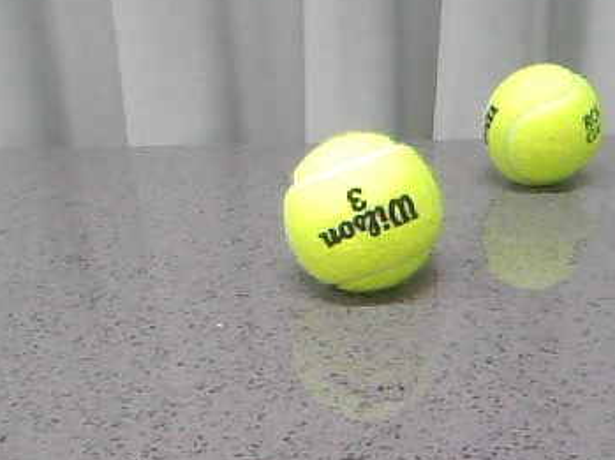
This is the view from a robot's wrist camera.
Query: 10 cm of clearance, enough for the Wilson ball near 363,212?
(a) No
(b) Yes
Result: b
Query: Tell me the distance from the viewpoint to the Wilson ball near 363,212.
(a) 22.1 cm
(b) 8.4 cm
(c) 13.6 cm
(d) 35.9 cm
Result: d
